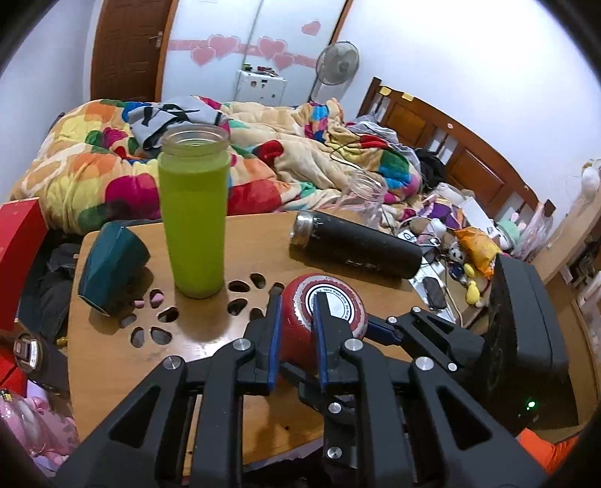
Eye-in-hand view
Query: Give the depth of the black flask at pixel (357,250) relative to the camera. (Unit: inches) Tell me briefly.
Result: The distance from the camera to the black flask at pixel (357,250) is 12.7 inches.
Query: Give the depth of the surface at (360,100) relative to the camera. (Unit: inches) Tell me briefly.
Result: The distance from the camera to the surface at (360,100) is 62.6 inches.
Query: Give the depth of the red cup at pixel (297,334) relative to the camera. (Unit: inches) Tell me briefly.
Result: The distance from the camera to the red cup at pixel (297,334) is 4.8 inches.
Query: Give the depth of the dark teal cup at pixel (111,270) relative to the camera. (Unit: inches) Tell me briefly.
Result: The distance from the camera to the dark teal cup at pixel (111,270) is 6.9 inches.
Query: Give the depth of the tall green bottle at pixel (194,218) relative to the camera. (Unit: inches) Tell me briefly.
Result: The distance from the camera to the tall green bottle at pixel (194,218) is 6.8 inches.
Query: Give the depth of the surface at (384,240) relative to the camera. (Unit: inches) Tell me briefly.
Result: The distance from the camera to the surface at (384,240) is 13.0 inches.
